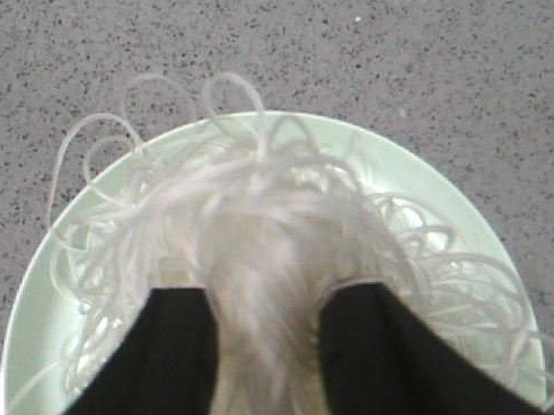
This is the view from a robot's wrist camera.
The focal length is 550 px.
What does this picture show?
Two dark gripper fingers hold a clump of thin whitish strands over a pale green plate on a speckled grey surface.
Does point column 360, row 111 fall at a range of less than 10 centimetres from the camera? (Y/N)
N.
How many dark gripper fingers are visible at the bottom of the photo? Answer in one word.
Two
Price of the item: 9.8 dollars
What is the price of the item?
The item costs 9.8 dollars.
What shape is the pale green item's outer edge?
round, curved
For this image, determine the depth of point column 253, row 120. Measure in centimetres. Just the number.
23
